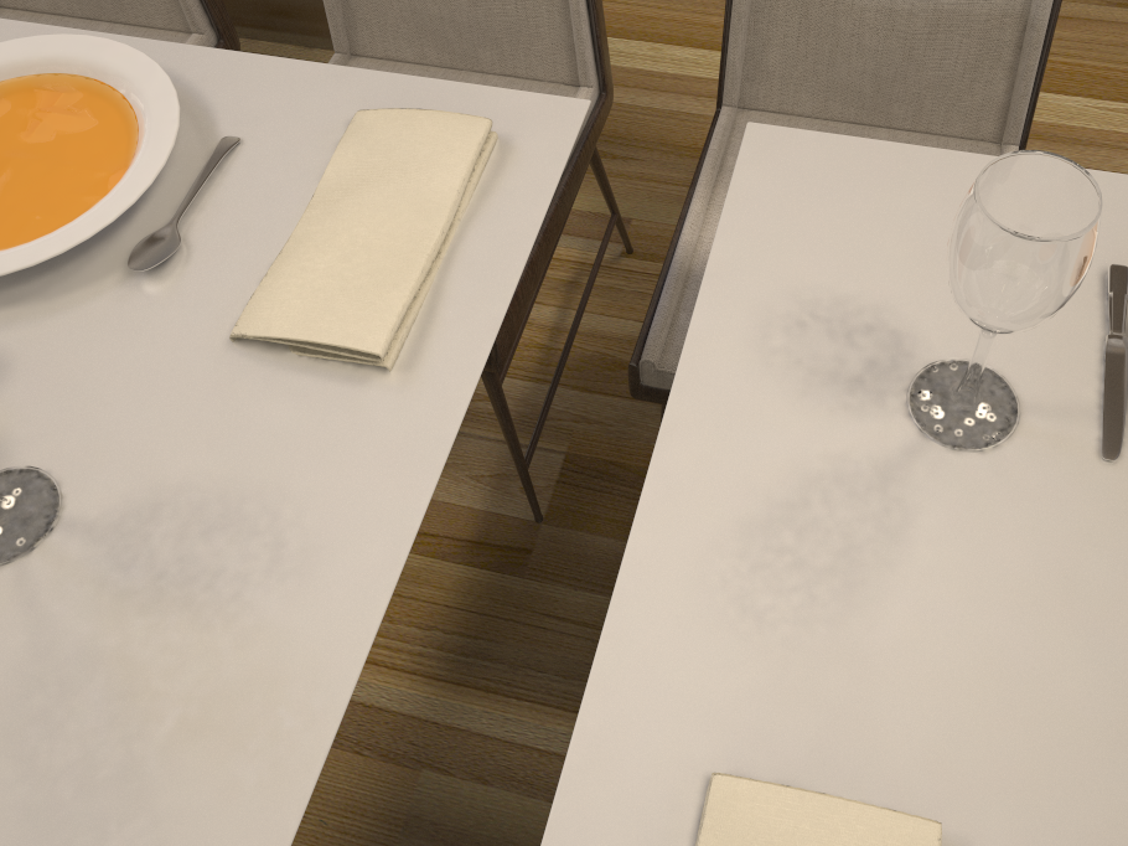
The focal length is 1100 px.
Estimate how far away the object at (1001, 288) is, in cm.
74.3
